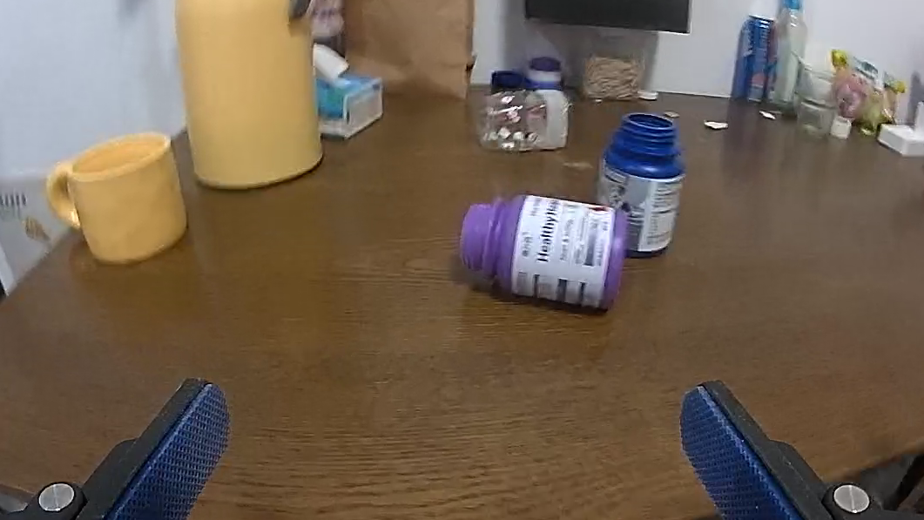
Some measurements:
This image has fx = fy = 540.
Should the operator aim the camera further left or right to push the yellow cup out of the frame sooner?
Right
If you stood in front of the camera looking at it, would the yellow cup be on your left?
No
